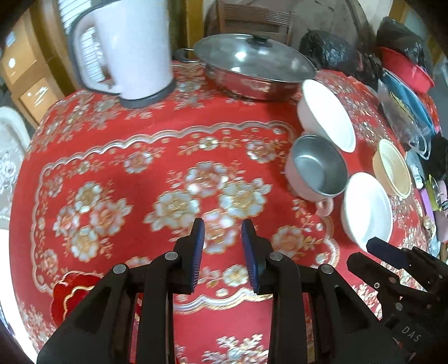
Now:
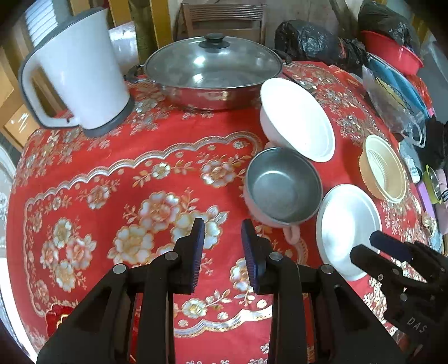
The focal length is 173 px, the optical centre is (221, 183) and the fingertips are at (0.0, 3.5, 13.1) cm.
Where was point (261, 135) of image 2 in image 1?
[296, 125]
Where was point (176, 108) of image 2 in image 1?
[219, 93]
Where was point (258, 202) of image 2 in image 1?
[301, 176]
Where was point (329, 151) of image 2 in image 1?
[351, 145]
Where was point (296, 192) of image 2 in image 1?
[326, 176]
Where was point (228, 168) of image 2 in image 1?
[270, 149]
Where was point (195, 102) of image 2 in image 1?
[240, 89]
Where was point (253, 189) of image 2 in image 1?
[296, 166]
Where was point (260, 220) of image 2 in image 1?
[299, 194]
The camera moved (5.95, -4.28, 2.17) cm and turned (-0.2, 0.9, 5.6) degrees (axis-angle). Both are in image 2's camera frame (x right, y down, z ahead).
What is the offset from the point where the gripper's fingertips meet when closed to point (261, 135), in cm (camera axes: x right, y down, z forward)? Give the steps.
Same point in image 1: (296, 125)
Lens distortion: too large to triangulate
Depth: about 28.0 cm
Right of the camera: about 6.7 cm
Down from the camera: about -8.2 cm
Offset = (right, down, depth) - fingertips = (6.7, -8.2, 28.0) - (0.0, 3.5, 13.1) = (6.7, -11.7, 14.9) cm
Between the fingers? no
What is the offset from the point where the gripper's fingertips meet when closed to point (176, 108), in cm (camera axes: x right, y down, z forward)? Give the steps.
Same point in image 1: (219, 93)
Lens distortion: too large to triangulate
Depth: about 30.3 cm
Right of the camera: about -8.8 cm
Down from the camera: about -14.5 cm
Offset = (right, down, depth) - fingertips = (-8.8, -14.5, 30.3) - (0.0, 3.5, 13.1) = (-8.8, -18.0, 17.2) cm
Between the fingers? no
